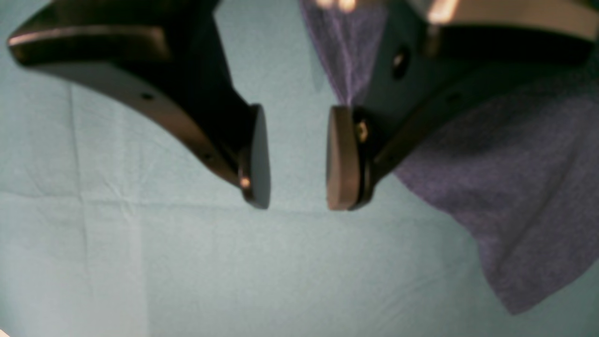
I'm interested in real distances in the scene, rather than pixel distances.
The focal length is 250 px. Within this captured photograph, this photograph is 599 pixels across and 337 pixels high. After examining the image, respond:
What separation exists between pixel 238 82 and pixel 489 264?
257 millimetres

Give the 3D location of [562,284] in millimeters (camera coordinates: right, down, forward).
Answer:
(212, 94, 196)

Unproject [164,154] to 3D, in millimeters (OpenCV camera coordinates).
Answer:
(-128, -13, 240)

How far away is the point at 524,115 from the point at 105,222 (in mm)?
385

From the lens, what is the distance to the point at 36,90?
254 mm

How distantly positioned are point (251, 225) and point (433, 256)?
0.162 meters

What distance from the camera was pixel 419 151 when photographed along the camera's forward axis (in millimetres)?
199

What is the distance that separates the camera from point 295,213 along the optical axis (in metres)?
0.227

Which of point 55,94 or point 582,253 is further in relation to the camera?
point 55,94

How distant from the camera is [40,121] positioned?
258mm

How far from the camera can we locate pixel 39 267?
0.293m

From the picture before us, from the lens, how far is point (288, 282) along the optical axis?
240 millimetres

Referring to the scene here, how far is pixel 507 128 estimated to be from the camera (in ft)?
0.613

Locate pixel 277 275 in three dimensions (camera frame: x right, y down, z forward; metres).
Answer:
(-0.020, 0.103, 0.240)

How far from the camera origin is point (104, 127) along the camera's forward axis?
0.246 m

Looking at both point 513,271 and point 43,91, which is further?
point 43,91

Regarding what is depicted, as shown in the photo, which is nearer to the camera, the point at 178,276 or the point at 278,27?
the point at 278,27

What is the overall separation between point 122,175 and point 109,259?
9.6 centimetres

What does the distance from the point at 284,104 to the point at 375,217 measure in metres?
0.125

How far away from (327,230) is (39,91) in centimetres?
32.2

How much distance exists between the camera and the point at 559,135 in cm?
18.2
